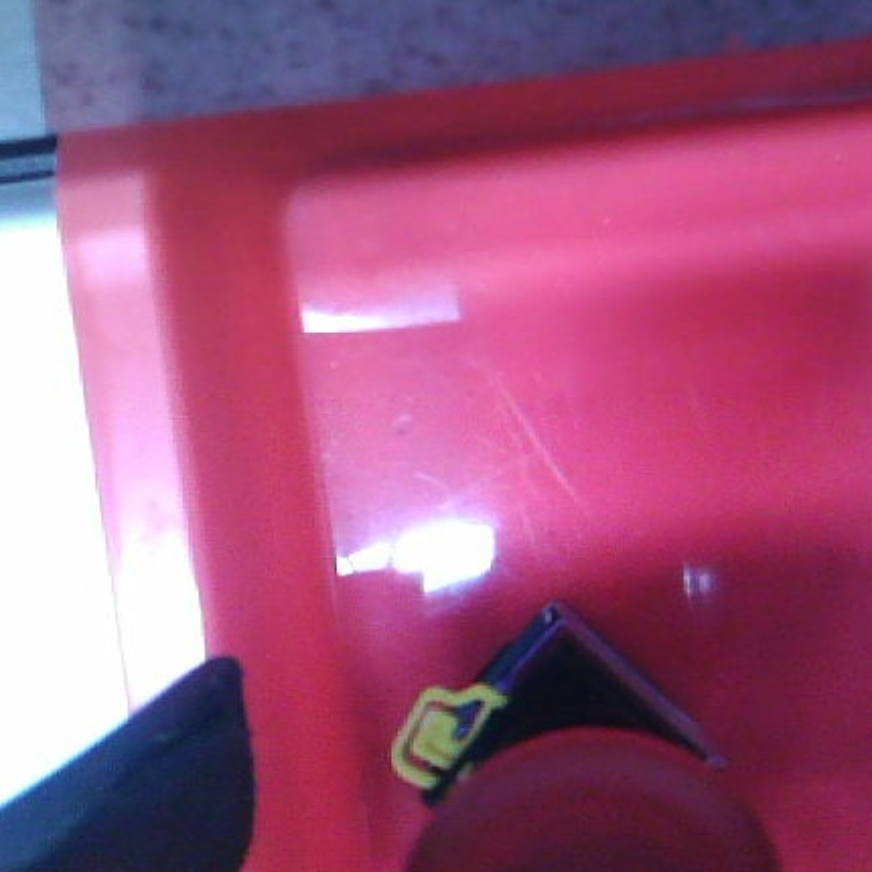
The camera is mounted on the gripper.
[request] What distance along the pointing axis separates the jaws from the red tray @ x=810, y=357, in cm? Number only.
[reply] 7.0
[request] need to line up on the red tray @ x=810, y=357, how much each way
Report lengths in cm. Number only. Positive means right and up.
[reply] [+3.8, +2.6]
